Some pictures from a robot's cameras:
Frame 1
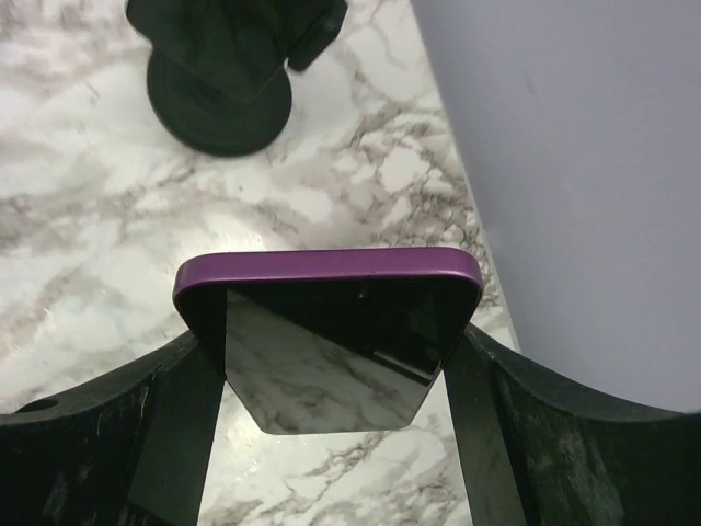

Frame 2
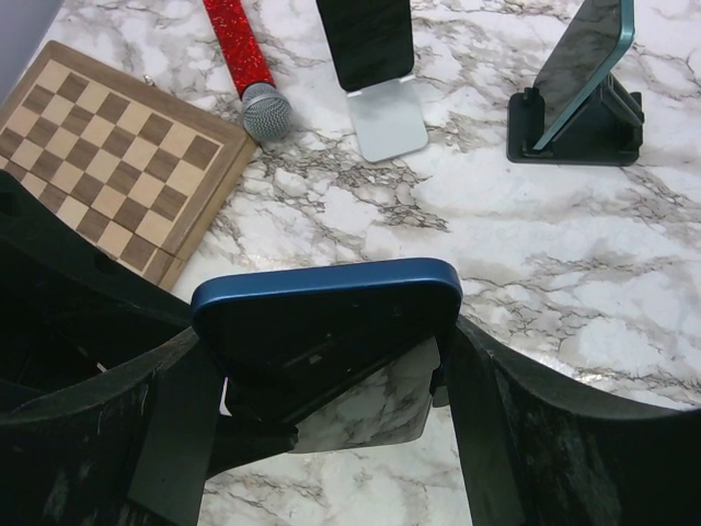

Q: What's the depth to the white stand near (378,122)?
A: Close to 43.2 cm.
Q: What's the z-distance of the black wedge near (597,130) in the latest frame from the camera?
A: Its depth is about 39.1 cm.
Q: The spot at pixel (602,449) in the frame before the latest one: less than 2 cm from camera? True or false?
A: False
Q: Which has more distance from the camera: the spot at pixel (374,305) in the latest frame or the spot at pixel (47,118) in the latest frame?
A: The spot at pixel (47,118) in the latest frame sits farther back.
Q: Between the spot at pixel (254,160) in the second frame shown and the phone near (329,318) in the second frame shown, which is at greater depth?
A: The spot at pixel (254,160) in the second frame shown, by depth.
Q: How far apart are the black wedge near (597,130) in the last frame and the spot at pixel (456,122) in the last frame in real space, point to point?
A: About 12.8 cm apart.
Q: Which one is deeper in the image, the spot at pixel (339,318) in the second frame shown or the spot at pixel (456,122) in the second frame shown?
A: The spot at pixel (456,122) in the second frame shown lies farther out.
